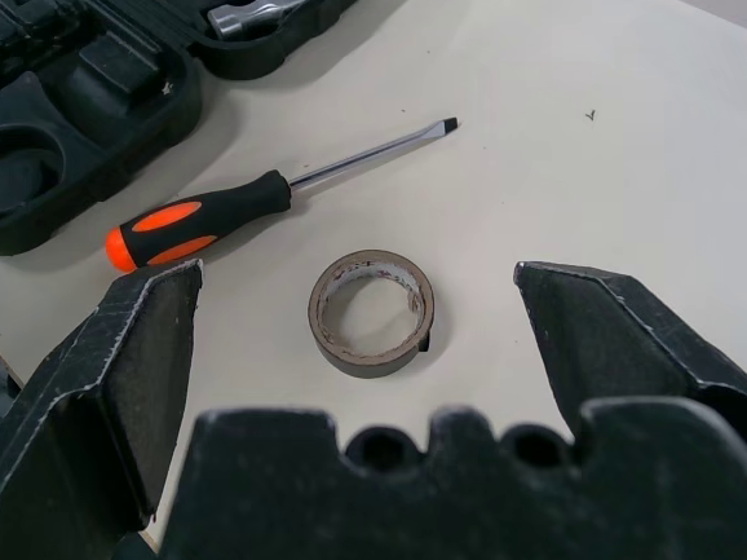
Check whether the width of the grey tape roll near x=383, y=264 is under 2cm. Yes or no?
No.
